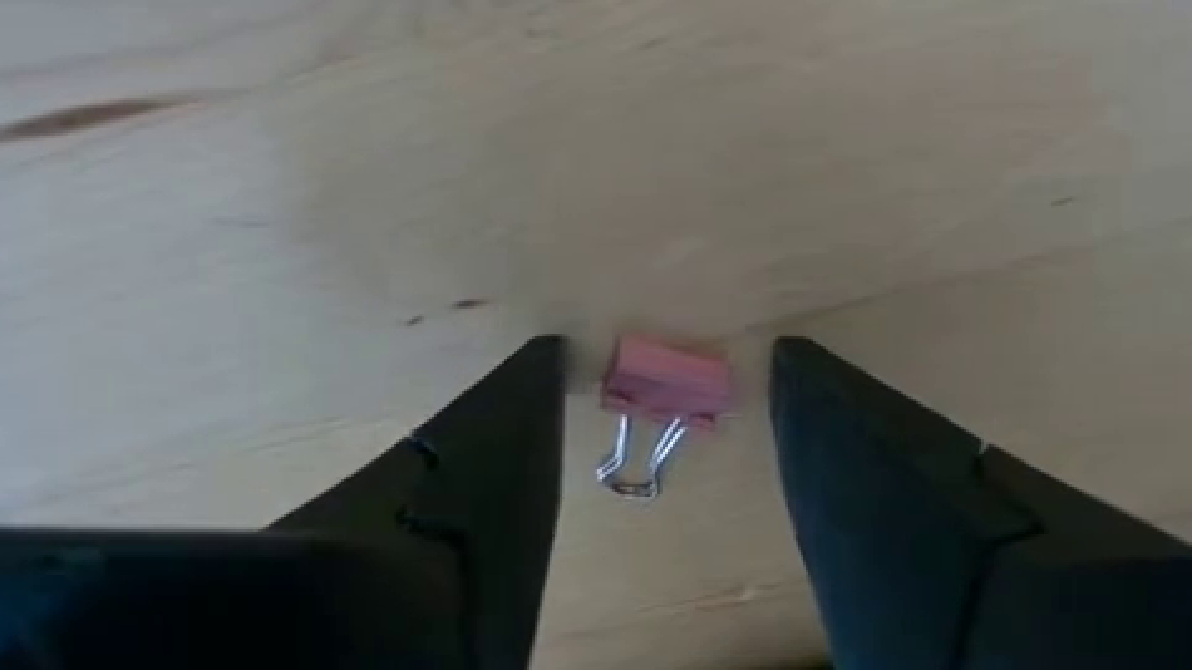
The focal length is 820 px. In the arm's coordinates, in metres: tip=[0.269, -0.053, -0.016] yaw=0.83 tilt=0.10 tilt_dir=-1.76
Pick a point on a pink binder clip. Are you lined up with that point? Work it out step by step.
Pink binder clip: at (666, 375)
Going straight down, the gripper lands at: (672, 373)
Gap right in the image ~ -0.001 m
Gap up in the image ~ 0.003 m
Image right, in the arm's axes = (cos(yaw), sin(yaw)) = (cos(0.83), sin(0.83)) = (0.675, 0.738)
Image up, in the arm's axes = (-sin(yaw), cos(yaw)) = (-0.738, 0.675)
Move = gap right * image right + gap up * image up = -0.001 * (0.675, 0.738) + 0.003 * (-0.738, 0.675) = (-0.003, 0.001) m
Goal = tip + move = (0.269, -0.053) + (-0.003, 0.001) = (0.266, -0.052) m
Length of the move = sqrt((-0.003)**2 + 0.001**2) = 0.003 m
Lined up (within 0.02 m)? 0.003 < 0.02, so yes
